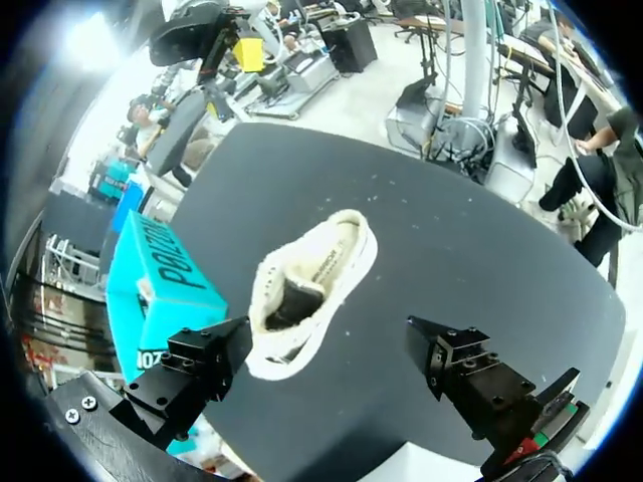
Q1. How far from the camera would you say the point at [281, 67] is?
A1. Approximately 62.1 inches

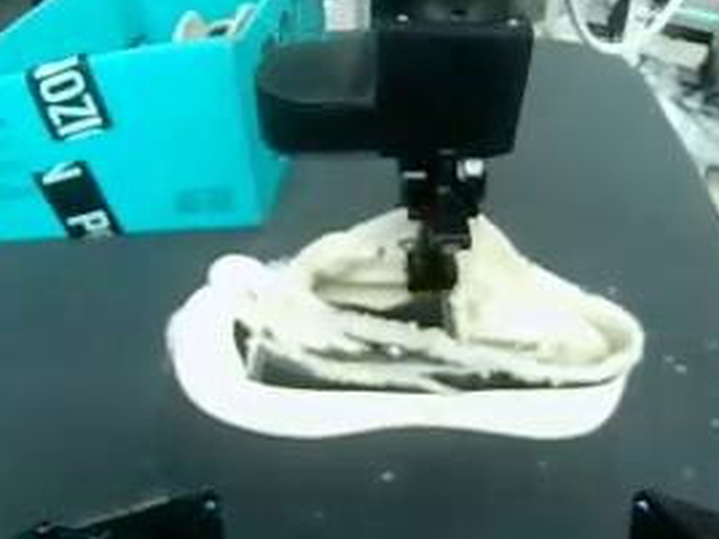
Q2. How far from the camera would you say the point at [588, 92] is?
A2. Approximately 23.4 inches

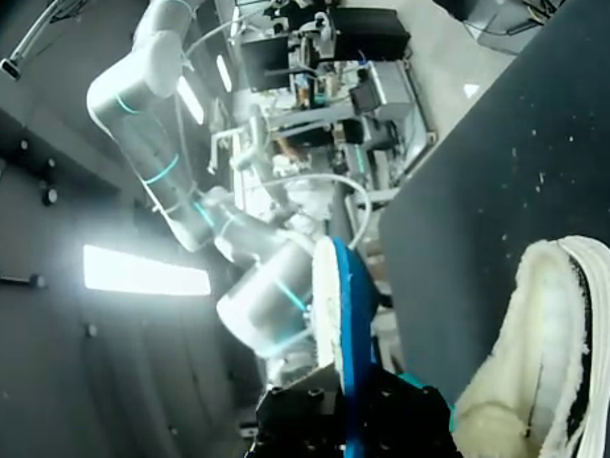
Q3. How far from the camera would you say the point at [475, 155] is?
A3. Approximately 9.5 inches

